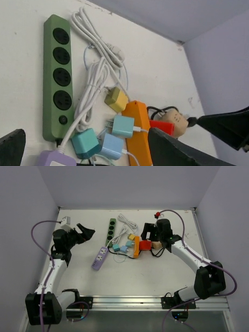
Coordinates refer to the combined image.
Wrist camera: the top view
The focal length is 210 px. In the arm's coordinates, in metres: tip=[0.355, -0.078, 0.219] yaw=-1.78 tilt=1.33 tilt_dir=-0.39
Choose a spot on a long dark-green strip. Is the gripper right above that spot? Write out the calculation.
Long dark-green strip: pixel (57, 79)
Where the gripper would land: (4, 162)
Offset right in the picture ≈ 0.059 m
Offset up in the picture ≈ 0.142 m
Picture right, in the arm's axes = (cos(yaw), sin(yaw)) = (cos(-1.78), sin(-1.78)) = (-0.208, -0.978)
Picture up, in the arm's axes = (-sin(yaw), cos(yaw)) = (0.978, -0.208)
Move = offset right × picture right + offset up × picture up = 0.059 × (-0.208, -0.978) + 0.142 × (0.978, -0.208) = (0.127, -0.087) m
New position = tip + move = (0.355, -0.078) + (0.127, -0.087) = (0.482, -0.165) m
Distance to move = √(0.127² + (-0.087)²) = 0.154 m
Lined up (within 0.02 m)? 0.154 ≥ 0.02, so no
